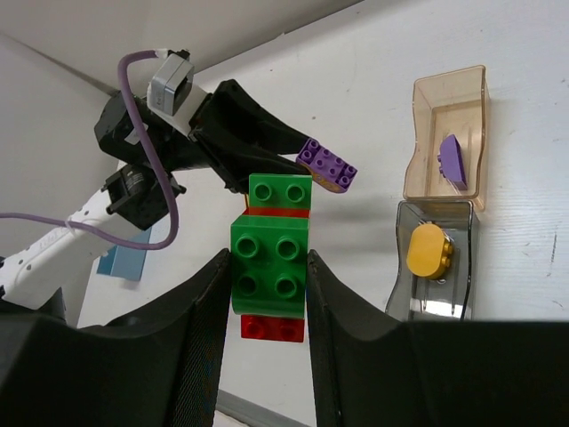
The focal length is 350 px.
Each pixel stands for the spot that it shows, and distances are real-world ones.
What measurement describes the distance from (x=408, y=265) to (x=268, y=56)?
0.550m

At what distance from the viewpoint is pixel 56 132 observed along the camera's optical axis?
3.156ft

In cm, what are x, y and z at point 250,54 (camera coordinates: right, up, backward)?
(-7.8, 37.1, -78.4)

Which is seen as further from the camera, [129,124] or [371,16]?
[371,16]

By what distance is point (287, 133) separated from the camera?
0.384 m

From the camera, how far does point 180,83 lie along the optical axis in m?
0.315

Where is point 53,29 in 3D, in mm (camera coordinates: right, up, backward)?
(-563, 460, -839)

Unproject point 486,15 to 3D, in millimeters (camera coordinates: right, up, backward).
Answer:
(278, 280, -474)

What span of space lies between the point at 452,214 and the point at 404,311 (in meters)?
0.133

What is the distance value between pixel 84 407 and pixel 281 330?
117 mm

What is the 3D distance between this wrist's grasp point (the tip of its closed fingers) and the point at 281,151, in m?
0.277

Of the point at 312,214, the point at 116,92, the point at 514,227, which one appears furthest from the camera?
the point at 116,92

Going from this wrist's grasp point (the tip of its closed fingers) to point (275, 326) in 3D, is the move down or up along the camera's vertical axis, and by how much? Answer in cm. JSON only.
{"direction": "down", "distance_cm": 3.2}

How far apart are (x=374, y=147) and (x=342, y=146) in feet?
0.186

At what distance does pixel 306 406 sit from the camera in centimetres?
48.6

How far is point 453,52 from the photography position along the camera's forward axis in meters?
0.489

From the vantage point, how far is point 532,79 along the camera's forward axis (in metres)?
0.419

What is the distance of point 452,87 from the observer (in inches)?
17.09

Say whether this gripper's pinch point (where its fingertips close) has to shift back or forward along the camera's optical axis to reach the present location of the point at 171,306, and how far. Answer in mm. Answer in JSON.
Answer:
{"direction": "back", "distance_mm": 63}

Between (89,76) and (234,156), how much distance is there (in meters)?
0.903

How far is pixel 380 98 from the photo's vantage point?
544mm

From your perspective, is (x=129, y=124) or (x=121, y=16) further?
(x=121, y=16)

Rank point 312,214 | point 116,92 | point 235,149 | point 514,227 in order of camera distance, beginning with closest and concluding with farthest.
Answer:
1. point 235,149
2. point 514,227
3. point 312,214
4. point 116,92

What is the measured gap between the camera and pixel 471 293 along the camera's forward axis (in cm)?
39.7

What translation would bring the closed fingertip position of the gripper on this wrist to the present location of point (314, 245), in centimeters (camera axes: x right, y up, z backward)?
(5.3, -2.5, -39.9)

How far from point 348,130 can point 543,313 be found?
0.359m

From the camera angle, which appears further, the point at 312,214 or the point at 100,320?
the point at 100,320
